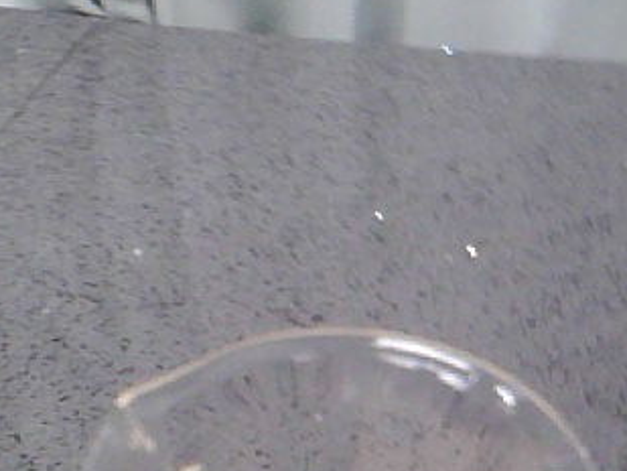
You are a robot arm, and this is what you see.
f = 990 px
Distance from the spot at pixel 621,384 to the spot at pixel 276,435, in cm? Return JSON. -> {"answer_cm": 22.8}
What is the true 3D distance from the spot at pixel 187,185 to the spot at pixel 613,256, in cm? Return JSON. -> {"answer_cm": 17.3}
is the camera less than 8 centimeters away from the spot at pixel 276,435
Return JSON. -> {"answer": false}
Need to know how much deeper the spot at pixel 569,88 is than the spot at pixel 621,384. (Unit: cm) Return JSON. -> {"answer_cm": 15.8}
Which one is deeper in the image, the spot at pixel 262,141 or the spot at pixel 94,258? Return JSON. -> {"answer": "spot at pixel 262,141"}
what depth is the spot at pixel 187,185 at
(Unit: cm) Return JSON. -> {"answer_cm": 41.6}
